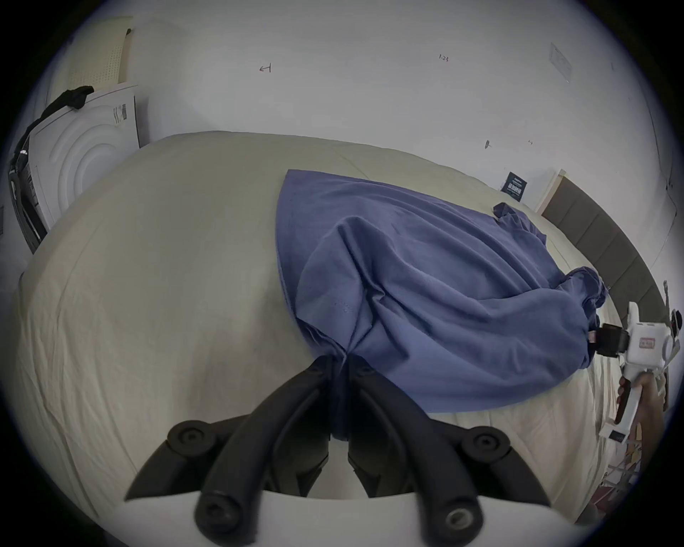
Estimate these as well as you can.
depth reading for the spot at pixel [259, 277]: 16.1 cm
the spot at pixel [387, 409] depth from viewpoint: 6.1 cm
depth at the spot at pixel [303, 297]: 14.1 cm
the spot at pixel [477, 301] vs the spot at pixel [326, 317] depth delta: 4.1 cm
